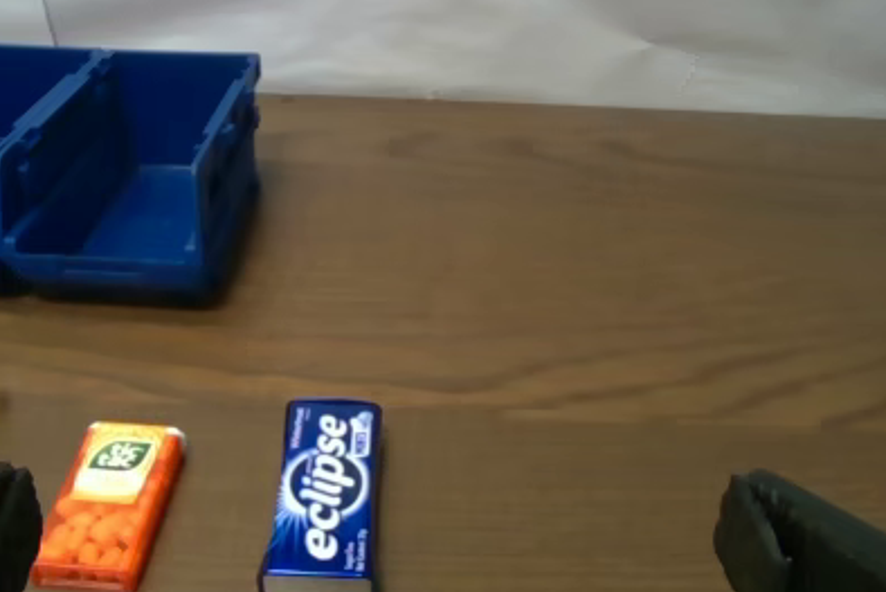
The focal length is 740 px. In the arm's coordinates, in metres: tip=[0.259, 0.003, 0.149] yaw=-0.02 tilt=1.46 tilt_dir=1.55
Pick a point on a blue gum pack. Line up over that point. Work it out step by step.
Blue gum pack: at (322, 503)
Spot straight below the gripper: below the image
Offset right in the image ~ -0.021 m
Offset up in the image ~ 0.097 m
Image right, in the arm's axes = (cos(yaw), sin(yaw)) = (cos(-0.02), sin(-0.02)) = (1.000, -0.020)
Image up, in the arm's axes = (-sin(yaw), cos(yaw)) = (0.020, 1.000)
Move = offset right * image right + offset up * image up = -0.021 * (1.000, -0.020) + 0.097 * (0.020, 1.000) = (-0.019, 0.097) m
Target = tip + move = (0.259, 0.003) + (-0.019, 0.097) = (0.240, 0.100) m
Length of the move = sqrt((-0.019)**2 + 0.097**2) = 0.099 m
Lined up already (within 0.02 m)? 0.099 >= 0.02, so no
